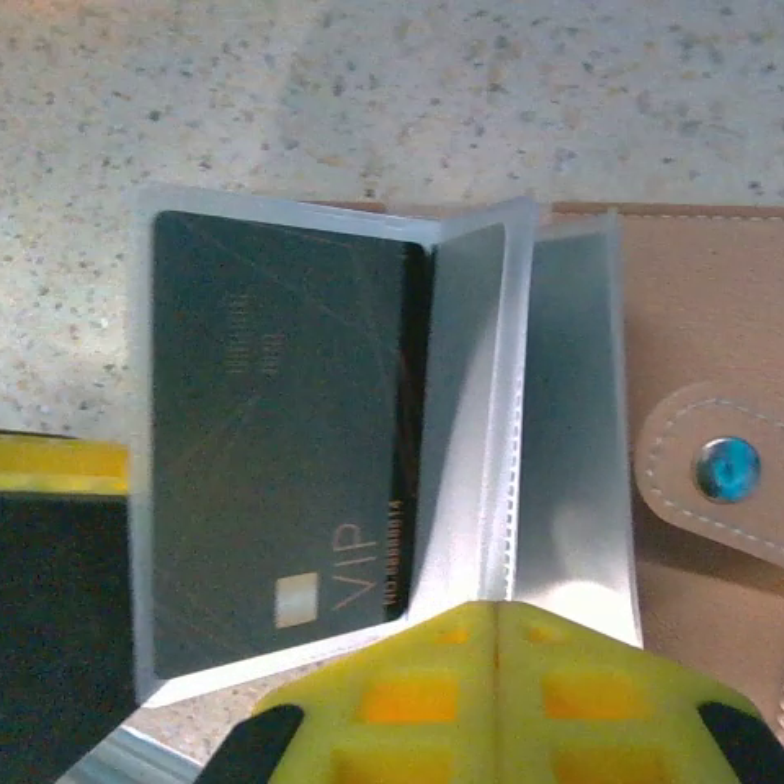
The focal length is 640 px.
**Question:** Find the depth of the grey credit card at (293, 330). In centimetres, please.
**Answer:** ~11.7 cm

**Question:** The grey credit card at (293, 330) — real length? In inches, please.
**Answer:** ~3.3 in

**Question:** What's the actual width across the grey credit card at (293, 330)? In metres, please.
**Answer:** ~0.051 m

